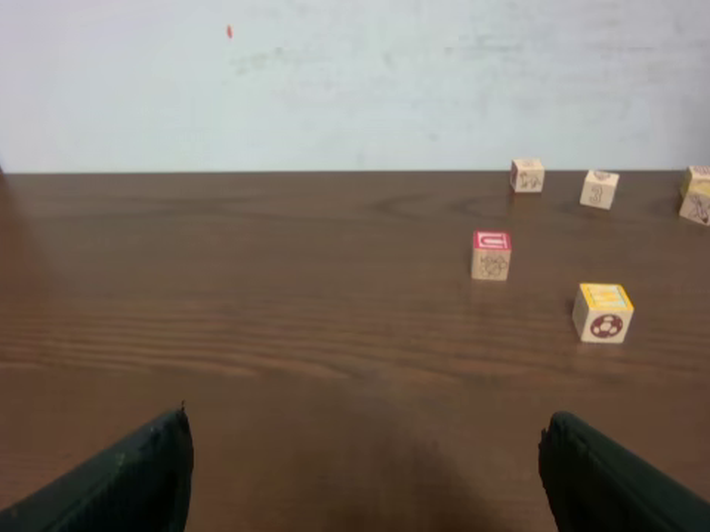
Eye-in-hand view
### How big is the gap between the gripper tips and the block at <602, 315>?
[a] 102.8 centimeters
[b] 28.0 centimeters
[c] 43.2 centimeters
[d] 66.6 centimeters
[b] 28.0 centimeters

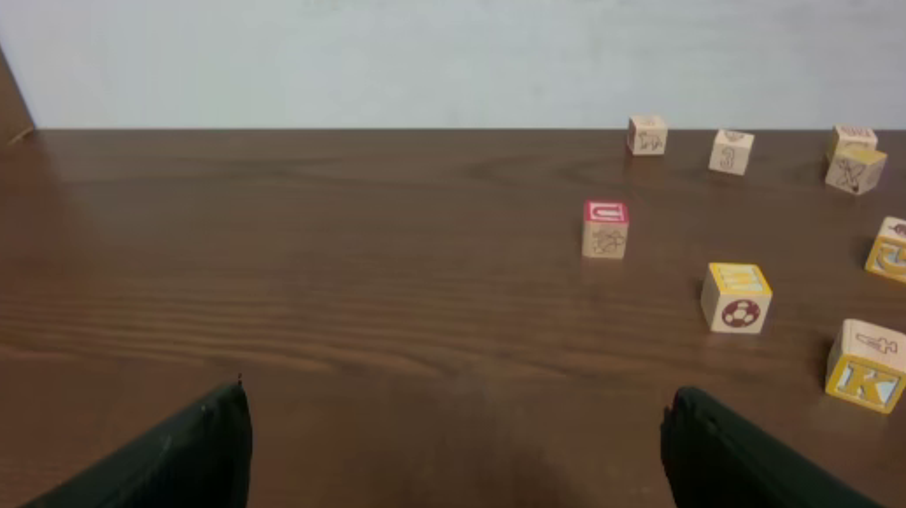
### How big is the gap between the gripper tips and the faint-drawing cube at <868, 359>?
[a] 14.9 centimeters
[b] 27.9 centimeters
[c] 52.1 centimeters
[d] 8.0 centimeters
[b] 27.9 centimeters

